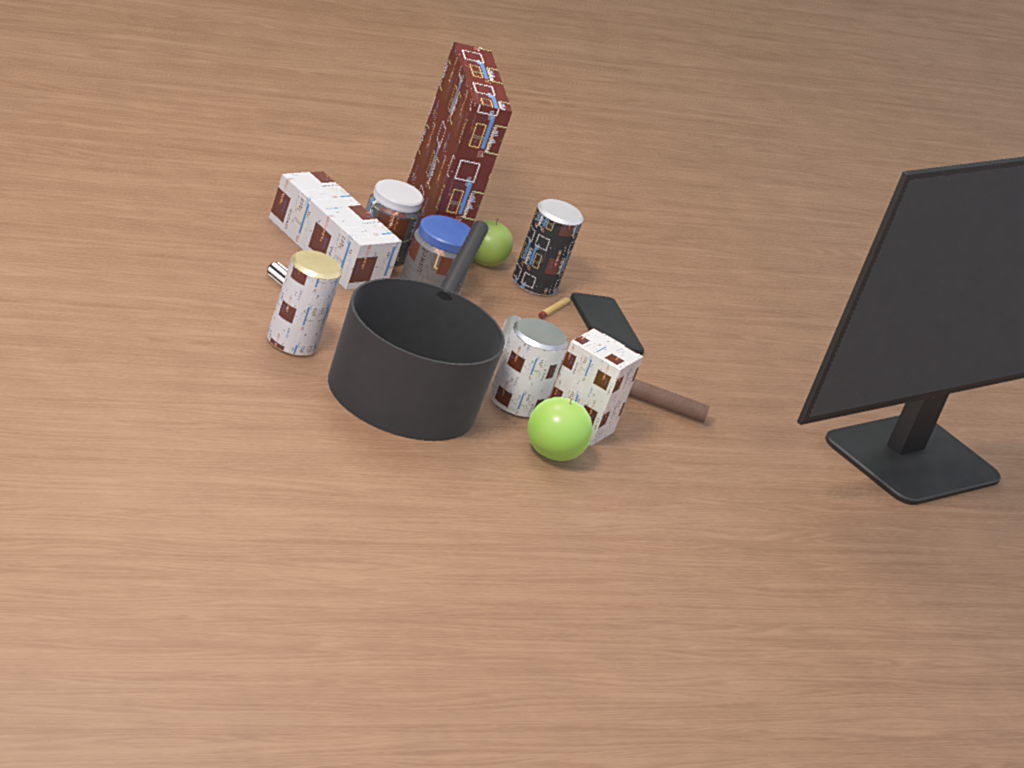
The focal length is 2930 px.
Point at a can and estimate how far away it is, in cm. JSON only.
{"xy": [528, 366], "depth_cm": 369.3}
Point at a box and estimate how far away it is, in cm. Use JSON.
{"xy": [598, 379], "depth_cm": 369.3}
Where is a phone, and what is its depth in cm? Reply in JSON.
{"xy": [606, 319], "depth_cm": 402.8}
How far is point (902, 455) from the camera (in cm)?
395.4
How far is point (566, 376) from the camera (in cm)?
371.6
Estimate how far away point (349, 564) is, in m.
3.319
